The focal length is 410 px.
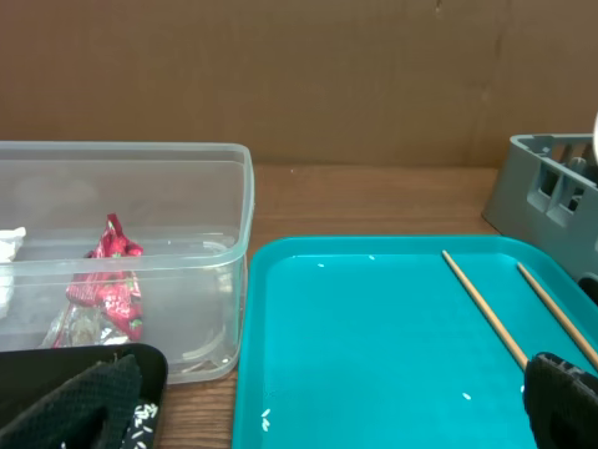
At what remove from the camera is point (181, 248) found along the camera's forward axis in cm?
41.1

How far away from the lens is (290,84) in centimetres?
56.0

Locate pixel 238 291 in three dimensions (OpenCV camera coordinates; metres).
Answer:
(-0.037, 0.042, 0.258)

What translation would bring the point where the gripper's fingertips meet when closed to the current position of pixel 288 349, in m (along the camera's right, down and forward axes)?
(-0.015, 0.060, 0.211)

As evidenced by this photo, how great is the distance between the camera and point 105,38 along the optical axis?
0.530m

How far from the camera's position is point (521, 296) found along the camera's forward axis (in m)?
0.361

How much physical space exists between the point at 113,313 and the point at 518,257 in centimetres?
37.8

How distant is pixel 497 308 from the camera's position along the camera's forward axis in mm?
345

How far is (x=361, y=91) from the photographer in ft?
1.857

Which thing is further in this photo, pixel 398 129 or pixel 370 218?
pixel 398 129

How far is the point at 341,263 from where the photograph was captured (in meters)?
0.400

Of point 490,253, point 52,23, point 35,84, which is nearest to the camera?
point 490,253

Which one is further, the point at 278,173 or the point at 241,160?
the point at 278,173

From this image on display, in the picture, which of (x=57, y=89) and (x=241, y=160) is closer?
(x=241, y=160)

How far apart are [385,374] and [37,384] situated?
0.736 feet

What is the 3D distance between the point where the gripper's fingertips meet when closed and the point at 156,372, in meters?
0.189

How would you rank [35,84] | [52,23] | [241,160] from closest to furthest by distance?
[241,160] → [52,23] → [35,84]

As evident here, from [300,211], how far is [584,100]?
0.477 m

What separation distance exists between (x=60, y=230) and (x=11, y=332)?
0.188m

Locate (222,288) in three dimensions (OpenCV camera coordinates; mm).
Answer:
(-45, 38, 247)

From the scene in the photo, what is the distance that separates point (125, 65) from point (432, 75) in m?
0.415

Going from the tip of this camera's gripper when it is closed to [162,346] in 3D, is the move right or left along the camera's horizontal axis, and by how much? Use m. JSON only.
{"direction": "left", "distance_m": 0.094}

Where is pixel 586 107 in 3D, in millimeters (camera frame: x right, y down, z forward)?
(445, -181, 586)

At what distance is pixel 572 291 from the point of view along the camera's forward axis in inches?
13.89

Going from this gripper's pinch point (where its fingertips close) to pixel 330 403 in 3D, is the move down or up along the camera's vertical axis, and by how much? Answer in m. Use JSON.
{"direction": "down", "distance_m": 0.085}

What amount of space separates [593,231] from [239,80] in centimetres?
45.5

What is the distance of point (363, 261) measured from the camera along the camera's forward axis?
403mm
